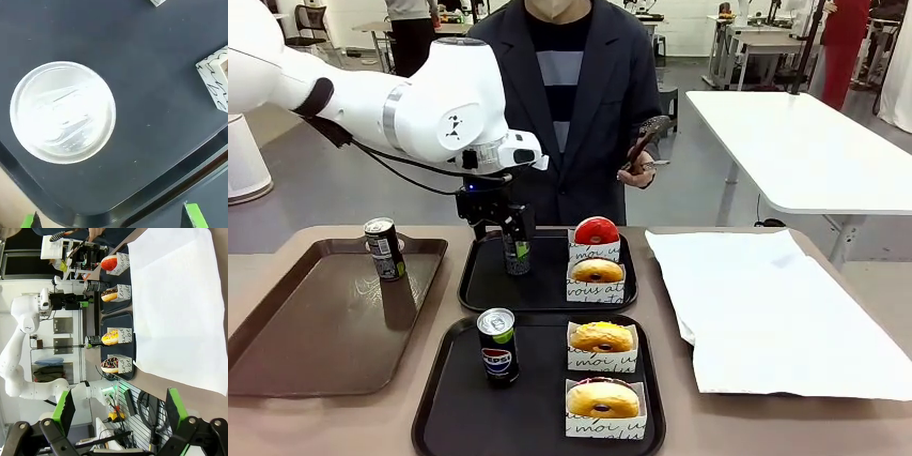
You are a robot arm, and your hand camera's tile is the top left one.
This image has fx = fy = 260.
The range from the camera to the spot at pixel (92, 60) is 0.229 meters.
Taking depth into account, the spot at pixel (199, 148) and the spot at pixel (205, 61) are 0.088 meters apart.
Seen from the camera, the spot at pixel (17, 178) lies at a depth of 0.243 meters.
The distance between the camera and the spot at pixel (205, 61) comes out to 0.218 meters.
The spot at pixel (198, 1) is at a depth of 0.222 meters.
